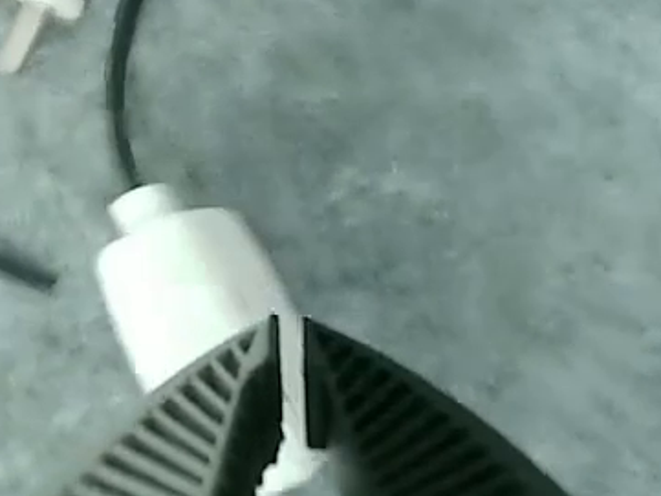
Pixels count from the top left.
How far is the white socket seen at (180, 279) from where the picture was taken in cm?
=> 14.8
the depth at pixel (151, 116) in cm?
=> 16.7
please estimate depth for pixel (176, 341)
Report lengths in cm.
=> 14.6
In this picture, how far from the camera is pixel (74, 110) in cm?
=> 16.7
What is the direct line distance between pixel (176, 341) and the white socket seen at (180, 279) in cm?
=> 1.1
